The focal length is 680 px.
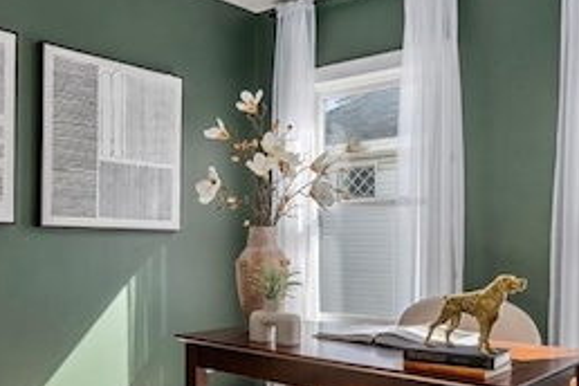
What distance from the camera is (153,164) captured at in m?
3.75

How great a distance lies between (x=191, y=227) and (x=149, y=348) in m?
0.74

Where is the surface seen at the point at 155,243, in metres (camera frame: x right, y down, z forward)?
(-0.75, 0.29, 3.78)

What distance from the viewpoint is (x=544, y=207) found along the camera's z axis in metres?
3.21

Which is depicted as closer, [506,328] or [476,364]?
[476,364]

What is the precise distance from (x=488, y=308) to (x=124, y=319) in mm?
2245

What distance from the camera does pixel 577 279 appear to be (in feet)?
9.60

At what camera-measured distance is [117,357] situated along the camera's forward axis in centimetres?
353

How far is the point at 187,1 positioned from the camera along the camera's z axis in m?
4.05

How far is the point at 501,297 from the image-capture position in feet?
6.23

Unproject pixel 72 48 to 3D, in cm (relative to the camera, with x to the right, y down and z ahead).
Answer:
(-107, -71, 341)

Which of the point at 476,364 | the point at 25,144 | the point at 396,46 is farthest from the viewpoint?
the point at 396,46

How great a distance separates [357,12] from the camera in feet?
13.2

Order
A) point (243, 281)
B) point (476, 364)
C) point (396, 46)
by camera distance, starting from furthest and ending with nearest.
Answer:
1. point (396, 46)
2. point (243, 281)
3. point (476, 364)

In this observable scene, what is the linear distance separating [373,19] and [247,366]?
2.39 meters

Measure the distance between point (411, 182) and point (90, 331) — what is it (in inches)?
71.1

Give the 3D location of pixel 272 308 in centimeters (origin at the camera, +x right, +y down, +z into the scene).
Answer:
(-6, 41, 238)

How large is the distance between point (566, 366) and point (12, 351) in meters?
2.38

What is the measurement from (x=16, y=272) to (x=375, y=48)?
88.8 inches

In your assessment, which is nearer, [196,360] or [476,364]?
[476,364]

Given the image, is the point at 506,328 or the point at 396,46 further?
the point at 396,46

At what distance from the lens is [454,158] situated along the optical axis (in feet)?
11.3

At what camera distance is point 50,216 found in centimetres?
324
